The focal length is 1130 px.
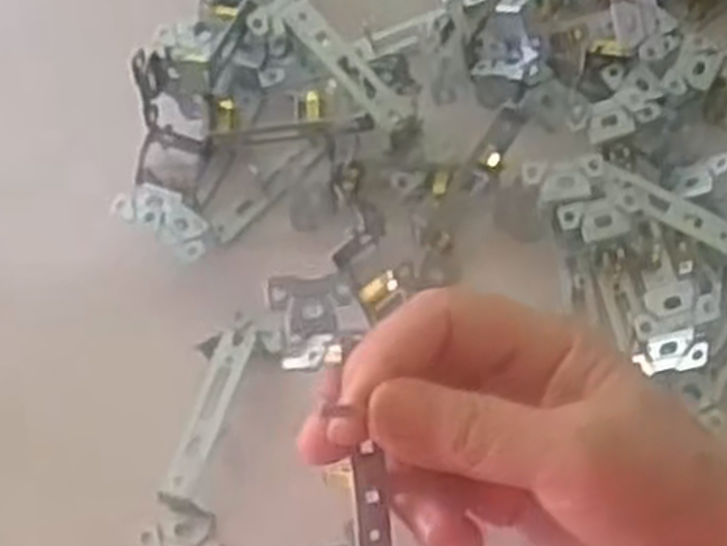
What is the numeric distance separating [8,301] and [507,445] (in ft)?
0.864

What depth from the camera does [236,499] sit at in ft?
1.452

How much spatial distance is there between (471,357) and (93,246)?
0.225m

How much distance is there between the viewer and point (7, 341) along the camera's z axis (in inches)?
19.42

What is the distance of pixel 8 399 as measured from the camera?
48.1cm

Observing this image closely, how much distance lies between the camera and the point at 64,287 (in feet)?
1.646

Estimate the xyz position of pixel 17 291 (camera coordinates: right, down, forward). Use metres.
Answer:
(-0.141, 0.009, 0.502)

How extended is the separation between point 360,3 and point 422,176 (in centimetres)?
10.6

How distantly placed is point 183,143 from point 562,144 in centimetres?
16.6

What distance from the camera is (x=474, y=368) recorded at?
1.119 ft

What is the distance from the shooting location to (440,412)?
32.1cm

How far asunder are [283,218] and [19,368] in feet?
0.404

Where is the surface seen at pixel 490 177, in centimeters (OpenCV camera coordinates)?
(5.4, -3.9, 46.8)

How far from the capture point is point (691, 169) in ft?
1.487

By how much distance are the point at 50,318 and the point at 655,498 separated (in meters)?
0.283

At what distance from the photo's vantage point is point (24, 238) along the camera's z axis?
0.514 m

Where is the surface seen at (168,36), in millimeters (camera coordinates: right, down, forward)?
(-84, -105, 529)

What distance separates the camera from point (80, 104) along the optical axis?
543mm

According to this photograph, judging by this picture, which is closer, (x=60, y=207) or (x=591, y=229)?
(x=591, y=229)
